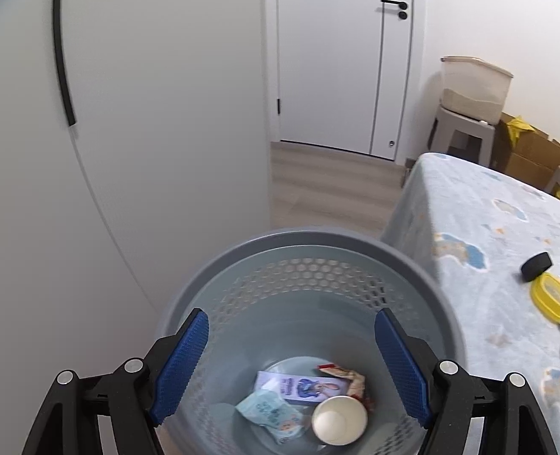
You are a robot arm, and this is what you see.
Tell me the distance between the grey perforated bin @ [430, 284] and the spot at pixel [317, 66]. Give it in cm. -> 151.5 cm
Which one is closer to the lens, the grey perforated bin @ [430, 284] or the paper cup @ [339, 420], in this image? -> the grey perforated bin
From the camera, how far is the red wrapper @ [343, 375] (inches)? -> 13.4 in
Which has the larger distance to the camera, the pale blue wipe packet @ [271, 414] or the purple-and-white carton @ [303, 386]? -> the purple-and-white carton
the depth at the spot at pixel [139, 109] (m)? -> 0.320 m
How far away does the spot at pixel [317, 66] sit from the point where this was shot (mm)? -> 1334 mm
